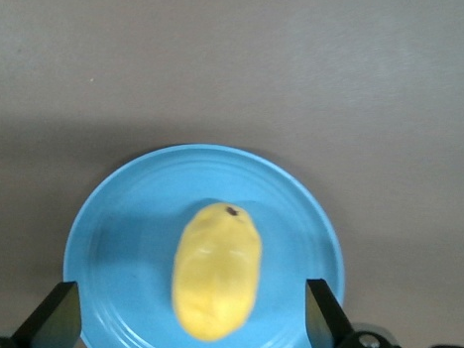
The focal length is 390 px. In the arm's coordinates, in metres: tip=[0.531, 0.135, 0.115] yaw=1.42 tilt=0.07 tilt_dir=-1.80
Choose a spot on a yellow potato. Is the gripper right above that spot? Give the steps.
Yellow potato: at (217, 260)
Where the gripper would land: (207, 237)
Error right in the image ~ 0.006 m
Error up in the image ~ -0.012 m
Image right, in the arm's axes = (cos(yaw), sin(yaw)) = (cos(1.42), sin(1.42)) = (0.150, 0.989)
Image up, in the arm's axes = (-sin(yaw), cos(yaw)) = (-0.989, 0.150)
Move = error right * image right + error up * image up = 0.006 * (0.150, 0.989) + (-0.012) * (-0.989, 0.150) = (0.013, 0.004) m
Target = tip + move = (0.531, 0.135) + (0.013, 0.004) = (0.544, 0.139) m
Distance to move = sqrt(0.013**2 + 0.004**2) = 0.014 m
Lined up (within 0.02 m)? 0.014 < 0.02, so yes
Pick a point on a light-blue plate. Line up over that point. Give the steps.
Light-blue plate: at (129, 225)
Where the gripper would land: (207, 237)
Error right in the image ~ -0.062 m
Error up in the image ~ -0.009 m (as if seen from straight overhead; perspective puts the point's pixel above the landing spot)
Image right, in the arm's axes = (cos(yaw), sin(yaw)) = (cos(1.42), sin(1.42)) = (0.150, 0.989)
Image up, in the arm's axes = (-sin(yaw), cos(yaw)) = (-0.989, 0.150)
Move = error right * image right + error up * image up = -0.062 * (0.150, 0.989) + (-0.009) * (-0.989, 0.150) = (0.000, -0.063) m
Target = tip + move = (0.531, 0.135) + (0.000, -0.063) = (0.531, 0.072) m
Distance to move = sqrt(0.000**2 + (-0.063)**2) = 0.063 m
Lined up to begin with (within 0.02 m)? 0.063 >= 0.02, so no
